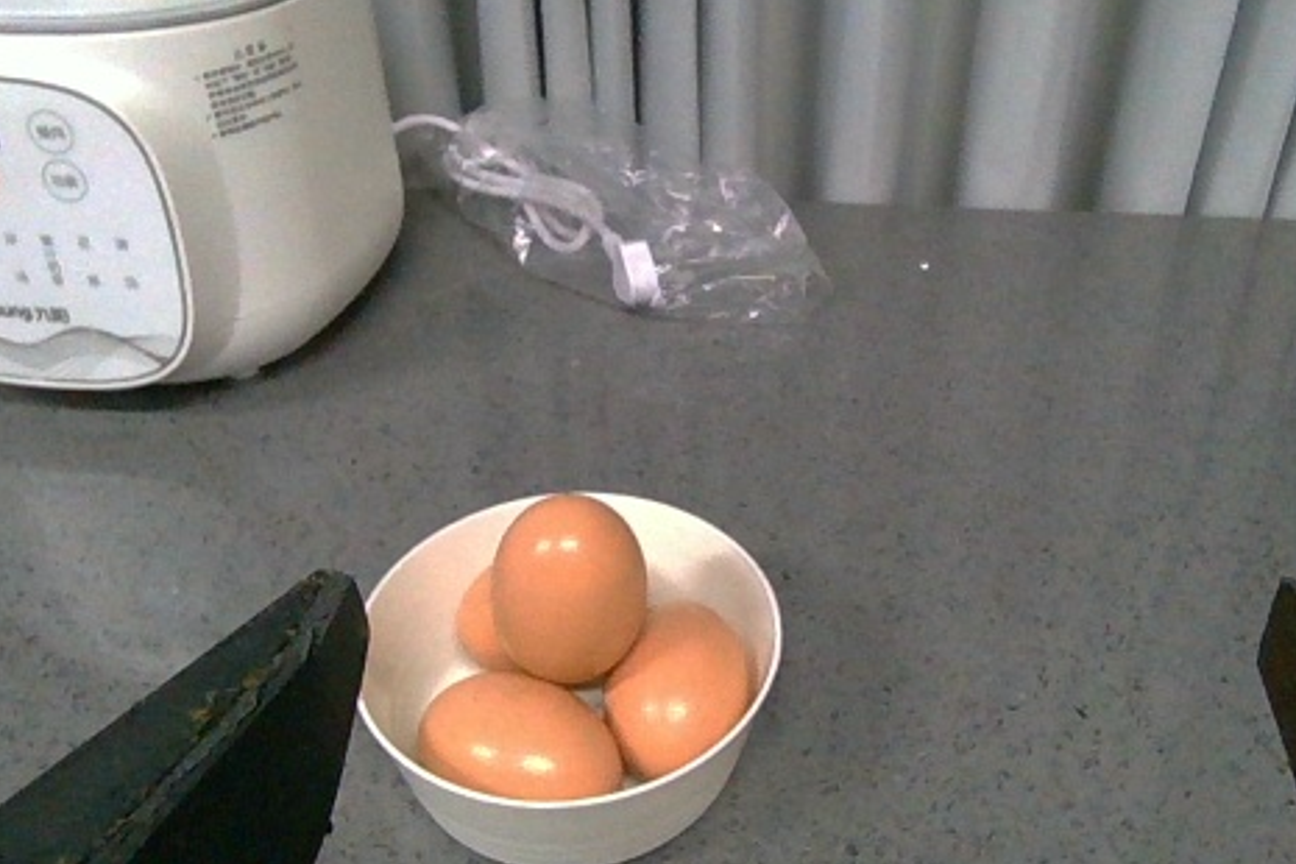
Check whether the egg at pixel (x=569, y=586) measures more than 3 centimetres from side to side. Yes
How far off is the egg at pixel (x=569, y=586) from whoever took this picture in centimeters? 29.7 centimetres
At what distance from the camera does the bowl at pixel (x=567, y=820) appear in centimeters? 27.5 centimetres
